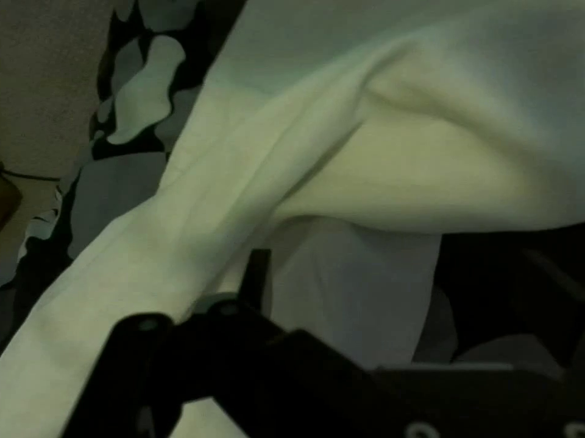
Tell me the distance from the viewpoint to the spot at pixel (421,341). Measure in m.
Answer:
The spot at pixel (421,341) sits 0.250m from the camera.
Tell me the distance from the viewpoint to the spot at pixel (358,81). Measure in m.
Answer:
The spot at pixel (358,81) sits 0.230m from the camera.
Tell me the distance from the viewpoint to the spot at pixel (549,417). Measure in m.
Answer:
The spot at pixel (549,417) sits 0.073m from the camera.
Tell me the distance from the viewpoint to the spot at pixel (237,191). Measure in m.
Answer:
The spot at pixel (237,191) sits 0.237m from the camera.
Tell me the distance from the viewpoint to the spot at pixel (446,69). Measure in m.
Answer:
The spot at pixel (446,69) sits 0.216m from the camera.
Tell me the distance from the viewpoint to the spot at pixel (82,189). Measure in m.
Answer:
The spot at pixel (82,189) sits 0.332m from the camera.
